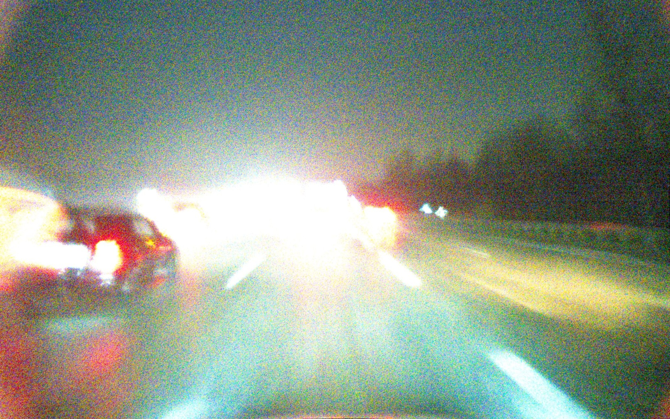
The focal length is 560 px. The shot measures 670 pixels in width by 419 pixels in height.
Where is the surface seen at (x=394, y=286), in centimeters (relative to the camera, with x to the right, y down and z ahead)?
(104, 147, 1088)

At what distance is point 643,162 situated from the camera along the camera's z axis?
107ft

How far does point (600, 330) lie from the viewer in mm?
7107

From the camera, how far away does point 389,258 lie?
669 inches

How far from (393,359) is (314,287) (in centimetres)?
504

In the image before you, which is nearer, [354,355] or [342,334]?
[354,355]

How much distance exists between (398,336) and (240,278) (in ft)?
19.7

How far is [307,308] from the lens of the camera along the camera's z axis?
27.8 feet

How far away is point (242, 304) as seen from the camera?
8.84 m

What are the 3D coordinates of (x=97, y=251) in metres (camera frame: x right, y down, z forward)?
(-3.05, 0.55, 7.07)

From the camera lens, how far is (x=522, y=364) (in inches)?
225

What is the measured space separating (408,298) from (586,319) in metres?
2.78

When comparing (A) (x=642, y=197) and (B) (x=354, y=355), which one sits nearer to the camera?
(B) (x=354, y=355)

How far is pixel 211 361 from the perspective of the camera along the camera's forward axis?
5.68 meters

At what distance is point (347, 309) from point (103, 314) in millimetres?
3381

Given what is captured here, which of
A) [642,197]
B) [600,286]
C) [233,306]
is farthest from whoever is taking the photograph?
[642,197]

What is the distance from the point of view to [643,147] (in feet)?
108

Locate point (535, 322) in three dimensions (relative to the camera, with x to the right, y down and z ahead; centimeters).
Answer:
(262, 149, 759)

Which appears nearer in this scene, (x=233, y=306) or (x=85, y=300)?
(x=85, y=300)

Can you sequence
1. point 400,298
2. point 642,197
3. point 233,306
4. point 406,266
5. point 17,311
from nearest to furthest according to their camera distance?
point 17,311 < point 233,306 < point 400,298 < point 406,266 < point 642,197

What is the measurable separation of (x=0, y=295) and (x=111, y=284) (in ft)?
4.10

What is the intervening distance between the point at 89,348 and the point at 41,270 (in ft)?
4.49

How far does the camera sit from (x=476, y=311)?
27.3 feet
